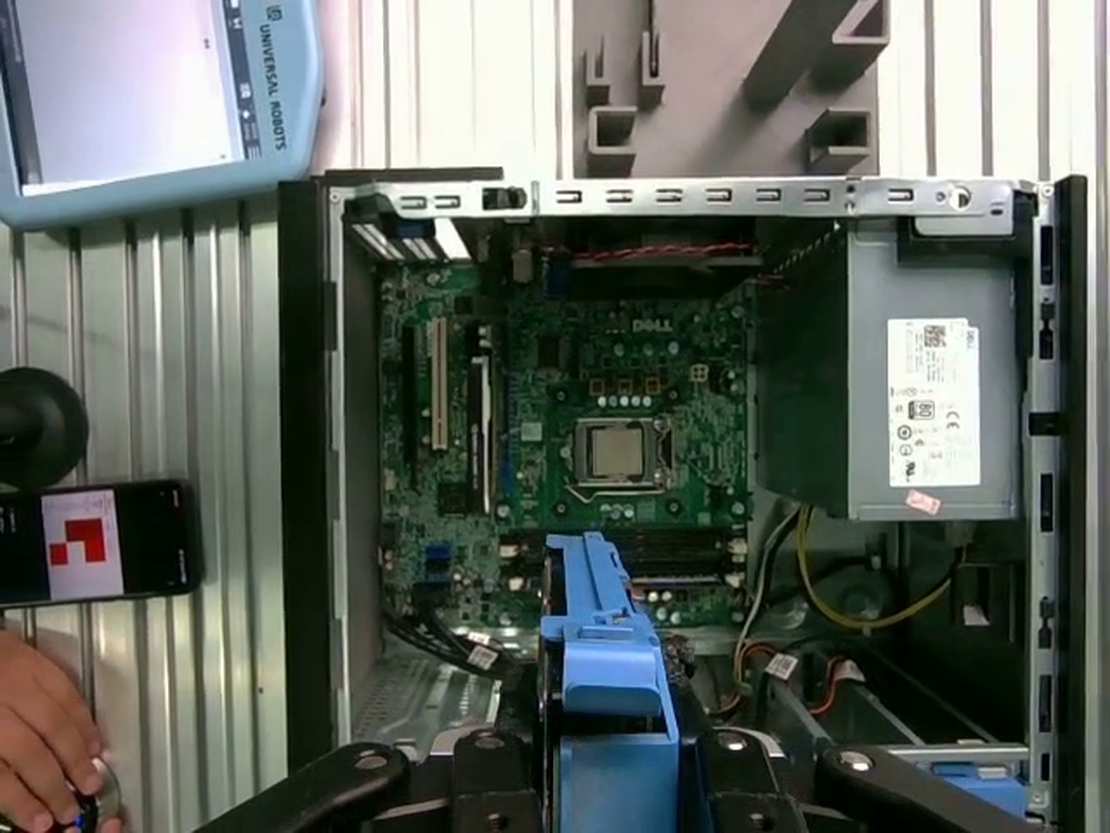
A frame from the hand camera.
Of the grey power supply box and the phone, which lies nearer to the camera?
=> grey power supply box
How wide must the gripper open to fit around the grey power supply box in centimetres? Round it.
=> 15
